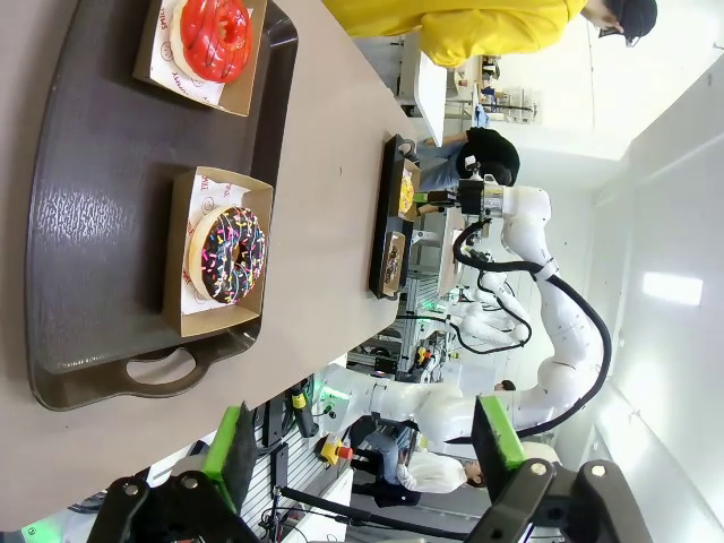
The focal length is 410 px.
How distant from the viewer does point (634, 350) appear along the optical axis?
297.9 centimetres

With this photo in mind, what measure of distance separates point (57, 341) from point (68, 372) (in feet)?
0.090

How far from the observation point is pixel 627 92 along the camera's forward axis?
3676mm

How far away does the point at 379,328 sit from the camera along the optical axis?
1050 mm

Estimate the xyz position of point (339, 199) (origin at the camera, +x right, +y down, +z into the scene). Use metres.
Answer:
(-0.037, -0.133, 0.698)

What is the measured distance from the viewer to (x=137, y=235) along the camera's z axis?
299mm

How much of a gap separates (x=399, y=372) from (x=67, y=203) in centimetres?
251.3

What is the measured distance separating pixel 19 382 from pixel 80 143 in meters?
0.173

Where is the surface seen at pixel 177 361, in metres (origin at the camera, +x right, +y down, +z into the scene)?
(-0.177, 0.081, 0.361)

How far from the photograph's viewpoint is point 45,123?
19.8cm

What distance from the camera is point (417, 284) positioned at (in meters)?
2.745

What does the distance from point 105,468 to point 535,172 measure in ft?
16.643

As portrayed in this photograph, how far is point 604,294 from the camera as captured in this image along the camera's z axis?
392.7 centimetres

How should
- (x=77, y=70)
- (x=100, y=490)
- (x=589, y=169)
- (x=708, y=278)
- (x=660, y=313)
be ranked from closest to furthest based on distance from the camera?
1. (x=77, y=70)
2. (x=100, y=490)
3. (x=708, y=278)
4. (x=660, y=313)
5. (x=589, y=169)

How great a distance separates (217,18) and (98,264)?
0.223 m

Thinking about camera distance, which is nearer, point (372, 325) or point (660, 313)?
point (372, 325)

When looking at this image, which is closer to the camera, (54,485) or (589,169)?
(54,485)

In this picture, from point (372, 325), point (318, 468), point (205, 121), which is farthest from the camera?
point (318, 468)

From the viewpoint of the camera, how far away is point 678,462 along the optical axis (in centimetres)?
184.7

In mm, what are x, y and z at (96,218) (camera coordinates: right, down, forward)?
(-196, -43, 258)

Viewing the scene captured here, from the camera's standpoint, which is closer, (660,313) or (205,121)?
(205,121)

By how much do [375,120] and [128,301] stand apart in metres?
0.657

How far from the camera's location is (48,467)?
0.221 m
